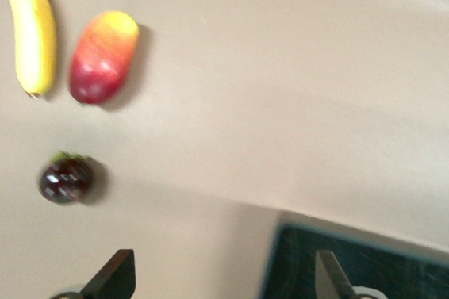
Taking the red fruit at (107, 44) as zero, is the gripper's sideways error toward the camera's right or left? right
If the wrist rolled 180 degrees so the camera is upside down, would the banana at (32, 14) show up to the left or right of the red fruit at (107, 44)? right
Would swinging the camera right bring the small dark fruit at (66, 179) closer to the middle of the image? no
